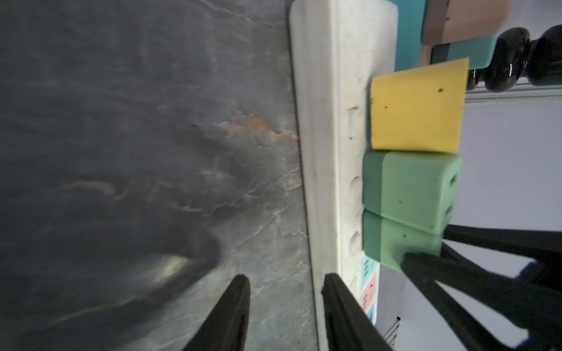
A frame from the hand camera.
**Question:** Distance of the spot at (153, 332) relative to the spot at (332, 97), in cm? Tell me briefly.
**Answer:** Close to 13.0 centimetres.

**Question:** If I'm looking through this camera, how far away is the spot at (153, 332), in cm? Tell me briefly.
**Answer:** Estimated at 8.4 centimetres.

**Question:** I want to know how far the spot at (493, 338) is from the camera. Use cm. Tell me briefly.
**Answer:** 10.3 centimetres.

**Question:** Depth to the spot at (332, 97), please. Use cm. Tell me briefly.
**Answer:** Maybe 10.1 centimetres.

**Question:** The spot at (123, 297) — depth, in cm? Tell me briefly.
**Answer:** Depth: 7.4 centimetres.

